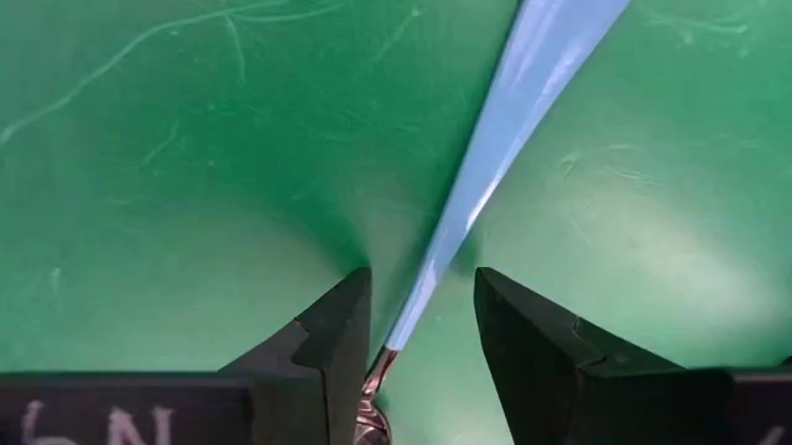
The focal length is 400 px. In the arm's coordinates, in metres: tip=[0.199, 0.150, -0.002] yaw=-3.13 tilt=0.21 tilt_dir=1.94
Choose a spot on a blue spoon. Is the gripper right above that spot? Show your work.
Blue spoon: pixel (496, 161)
Where the gripper would land: (429, 275)
Offset right in the picture ≈ 0.015 m
Offset up in the picture ≈ 0.033 m
Picture right, in the arm's axes = (cos(yaw), sin(yaw)) = (cos(-3.13), sin(-3.13)) = (-1.000, -0.012)
Picture up, in the arm's axes = (-sin(yaw), cos(yaw)) = (0.012, -1.000)
Move = offset right · picture right + offset up · picture up = 0.015 · (-1.000, -0.012) + 0.033 · (0.012, -1.000) = (-0.015, -0.033) m
Target = tip + move = (0.199, 0.150) + (-0.015, -0.033) = (0.184, 0.117) m
Length of the move = √((-0.015)² + (-0.033)²) = 0.036 m
Lined up (within 0.02 m)? 0.036 ≥ 0.02, so no
